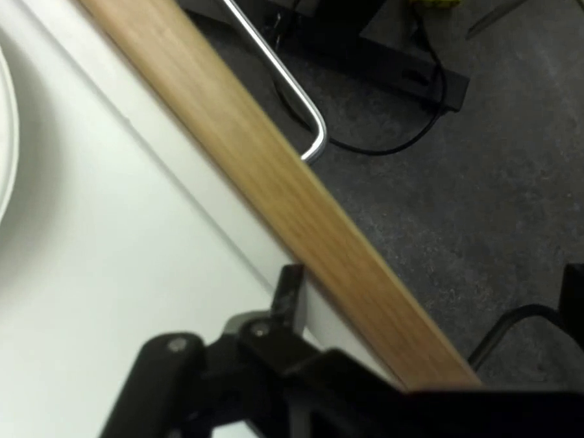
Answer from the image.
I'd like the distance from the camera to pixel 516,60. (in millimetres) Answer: 988 mm
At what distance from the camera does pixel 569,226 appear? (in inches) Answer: 39.9 in
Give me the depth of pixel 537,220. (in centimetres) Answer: 100.4 cm
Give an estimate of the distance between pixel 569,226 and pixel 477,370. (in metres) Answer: 0.382 m
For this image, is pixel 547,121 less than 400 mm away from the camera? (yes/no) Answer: No
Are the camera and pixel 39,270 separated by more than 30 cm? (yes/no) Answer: No
